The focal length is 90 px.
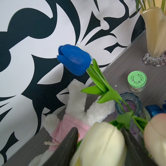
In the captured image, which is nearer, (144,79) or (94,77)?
(94,77)

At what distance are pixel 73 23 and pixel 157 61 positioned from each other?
363 millimetres

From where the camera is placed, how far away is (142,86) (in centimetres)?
30.8

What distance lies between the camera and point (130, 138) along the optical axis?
74 millimetres

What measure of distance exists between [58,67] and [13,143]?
346mm

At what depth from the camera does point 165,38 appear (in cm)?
25.8

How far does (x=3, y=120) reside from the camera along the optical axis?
36.8cm

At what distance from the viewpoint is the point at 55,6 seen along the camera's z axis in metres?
0.274

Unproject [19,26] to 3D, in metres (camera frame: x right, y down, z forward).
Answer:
(-0.160, -0.135, 0.263)

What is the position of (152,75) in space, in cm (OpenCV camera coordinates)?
(29.3, -2.9, 35.0)

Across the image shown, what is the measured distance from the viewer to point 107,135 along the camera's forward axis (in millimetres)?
74

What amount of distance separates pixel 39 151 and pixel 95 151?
43.4cm

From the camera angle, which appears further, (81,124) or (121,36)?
(121,36)

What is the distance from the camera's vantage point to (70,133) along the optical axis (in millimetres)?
82

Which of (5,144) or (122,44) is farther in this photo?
(122,44)

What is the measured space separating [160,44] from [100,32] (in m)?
0.232

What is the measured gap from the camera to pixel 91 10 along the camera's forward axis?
326 millimetres

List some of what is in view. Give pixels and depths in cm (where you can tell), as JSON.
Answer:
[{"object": "blue tulip", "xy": [74, 60]}, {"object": "plush rabbit", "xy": [77, 108], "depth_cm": 32.5}]
